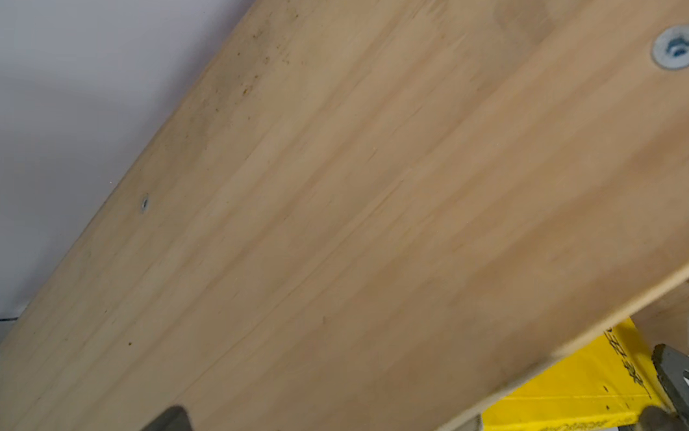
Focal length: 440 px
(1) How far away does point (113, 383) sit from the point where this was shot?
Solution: Point (113, 383) has a depth from the camera of 23.5 cm.
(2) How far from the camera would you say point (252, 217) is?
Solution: The camera is separated from point (252, 217) by 18.1 cm.
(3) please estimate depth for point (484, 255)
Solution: Point (484, 255) sits 11.2 cm from the camera.
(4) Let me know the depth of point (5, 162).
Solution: In camera coordinates, point (5, 162) has a depth of 28.9 cm.
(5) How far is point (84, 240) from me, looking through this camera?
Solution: The camera is separated from point (84, 240) by 28.0 cm.
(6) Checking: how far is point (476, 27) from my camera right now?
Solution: The distance between the lens and point (476, 27) is 12.1 cm.
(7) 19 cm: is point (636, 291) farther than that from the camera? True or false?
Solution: false
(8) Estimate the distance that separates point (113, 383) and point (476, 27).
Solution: The segment joining point (113, 383) and point (476, 27) has a length of 22.3 cm.
